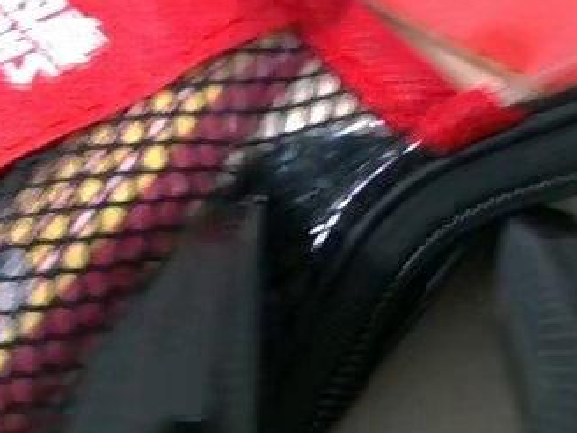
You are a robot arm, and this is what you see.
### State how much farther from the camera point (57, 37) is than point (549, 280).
roughly 0.032 metres

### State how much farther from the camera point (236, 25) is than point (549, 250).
roughly 0.022 metres

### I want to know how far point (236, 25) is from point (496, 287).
roughly 0.051 metres

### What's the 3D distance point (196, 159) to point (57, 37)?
roughly 0.032 metres

